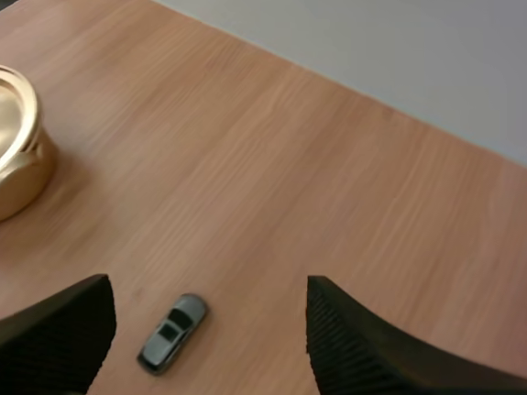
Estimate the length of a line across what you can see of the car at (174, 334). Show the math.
Actual size ≈ 2.4 cm
Endpoints: (160, 324), (184, 341)
Size in pixels = √((184 - 160)² + (341 - 324)²) = 29 px
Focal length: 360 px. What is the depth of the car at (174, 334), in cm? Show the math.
Distance from the camera = focal length × actual size / size in pixels = 360 × 2.4 / 29 = 29.8 cm
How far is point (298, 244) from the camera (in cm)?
33.6
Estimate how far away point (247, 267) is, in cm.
32.5
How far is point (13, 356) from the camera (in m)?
0.070
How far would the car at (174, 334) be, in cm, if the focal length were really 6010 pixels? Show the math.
Distance from the camera = focal length × actual size / size in pixels = 6010 × 2.4 / 29 = 497.4 cm
